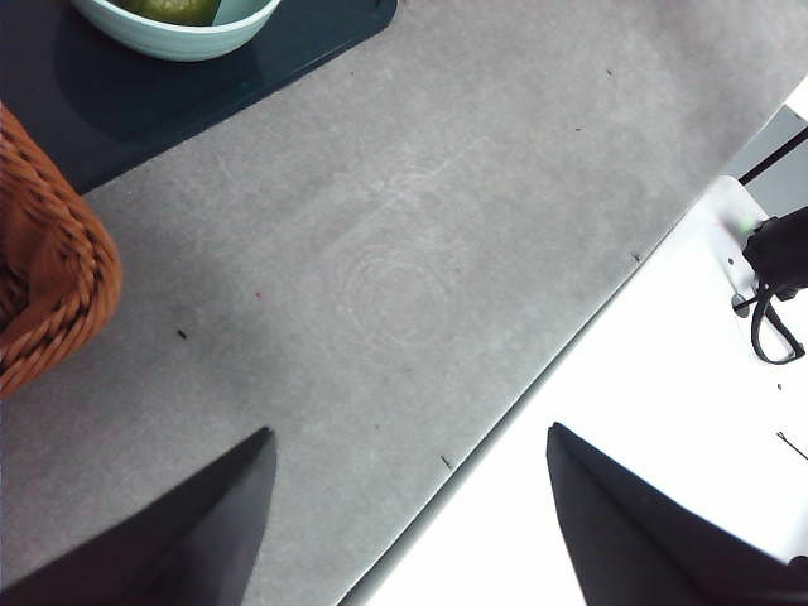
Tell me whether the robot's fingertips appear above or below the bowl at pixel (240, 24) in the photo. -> below
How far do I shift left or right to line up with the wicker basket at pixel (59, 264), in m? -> left: 0.143
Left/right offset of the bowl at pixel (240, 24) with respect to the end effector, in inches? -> left: 3.5
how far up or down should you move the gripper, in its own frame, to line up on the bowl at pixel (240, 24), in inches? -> up: 4.0
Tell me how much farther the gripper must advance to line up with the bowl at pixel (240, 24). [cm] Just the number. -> 21.6
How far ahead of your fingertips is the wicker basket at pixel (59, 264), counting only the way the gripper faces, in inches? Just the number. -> 4.6
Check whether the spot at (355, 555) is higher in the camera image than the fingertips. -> no
